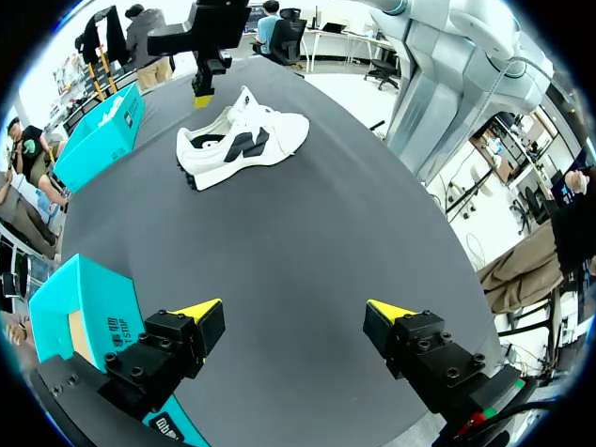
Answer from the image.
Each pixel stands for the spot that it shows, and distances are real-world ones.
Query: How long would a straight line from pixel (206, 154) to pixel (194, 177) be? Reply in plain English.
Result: A straight line from pixel (206, 154) to pixel (194, 177) would be 5.6 centimeters long.
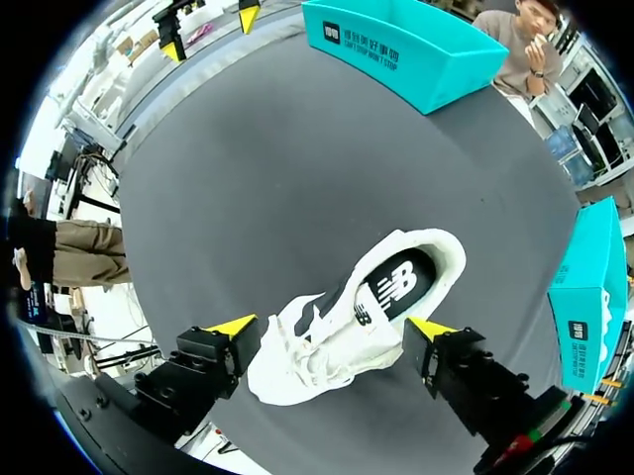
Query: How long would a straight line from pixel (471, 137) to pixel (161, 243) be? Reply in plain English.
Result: A straight line from pixel (471, 137) to pixel (161, 243) would be 59.7 centimeters long.
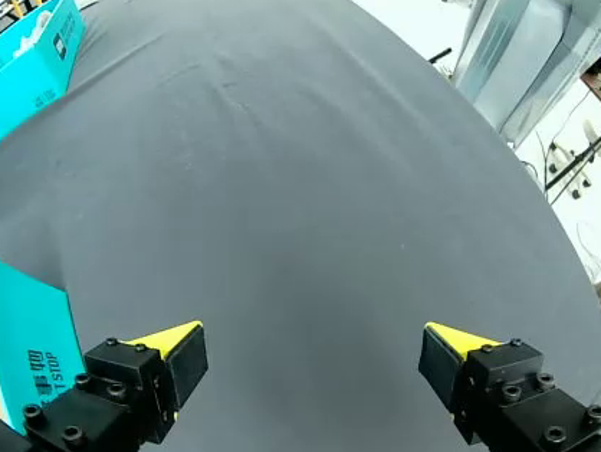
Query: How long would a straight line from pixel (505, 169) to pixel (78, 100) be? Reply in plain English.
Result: A straight line from pixel (505, 169) to pixel (78, 100) would be 73.4 centimeters long.
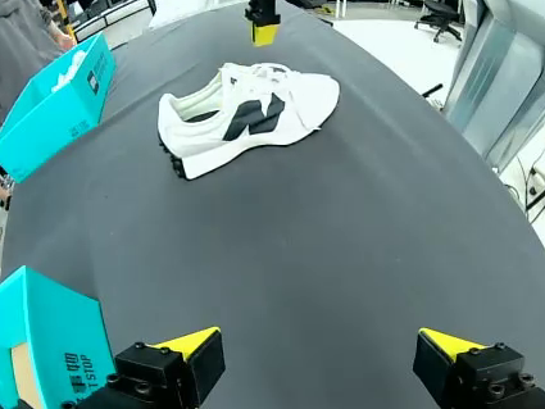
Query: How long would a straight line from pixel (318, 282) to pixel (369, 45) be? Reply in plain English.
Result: A straight line from pixel (318, 282) to pixel (369, 45) would be 250.8 centimeters long.
